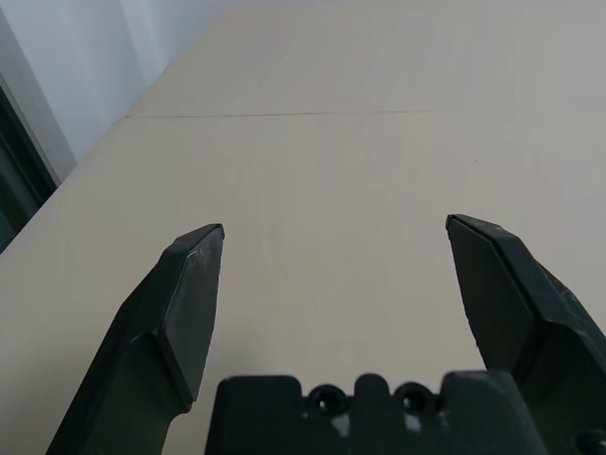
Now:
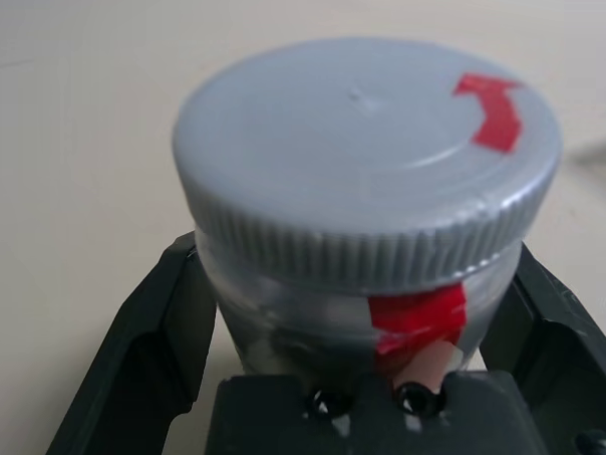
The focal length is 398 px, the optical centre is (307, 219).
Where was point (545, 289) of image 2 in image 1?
on the gripper
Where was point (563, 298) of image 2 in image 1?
on the gripper
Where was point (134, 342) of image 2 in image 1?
on the gripper
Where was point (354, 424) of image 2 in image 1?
on the gripper
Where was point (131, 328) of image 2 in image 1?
on the gripper
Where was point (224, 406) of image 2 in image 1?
on the gripper
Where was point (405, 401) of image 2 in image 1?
on the gripper
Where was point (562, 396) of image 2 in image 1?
on the gripper
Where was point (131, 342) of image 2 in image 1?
on the gripper
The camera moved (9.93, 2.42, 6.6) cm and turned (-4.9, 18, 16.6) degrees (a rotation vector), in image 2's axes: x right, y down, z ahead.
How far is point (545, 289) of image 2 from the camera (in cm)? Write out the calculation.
Same point in image 1: it moves with the camera, so can't triangulate
Depth by eye ≈ 8.3 cm
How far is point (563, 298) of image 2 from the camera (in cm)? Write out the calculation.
Same point in image 1: it moves with the camera, so can't triangulate
Depth by eye ≈ 8.1 cm
